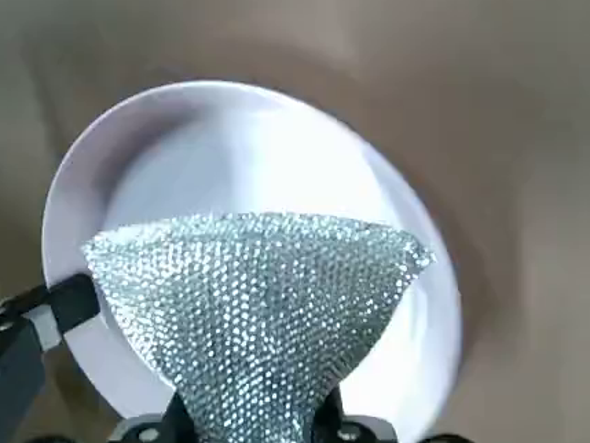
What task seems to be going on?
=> Possibly wiping or scrubbing a dish
Depth to the silver sponge located at 259,322, please. Give it in centimeters. Round it.
=> 12
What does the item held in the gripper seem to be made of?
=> It seems to be made of a shiny, silvery mesh or textured fabric.
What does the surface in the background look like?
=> A plain brownish surface
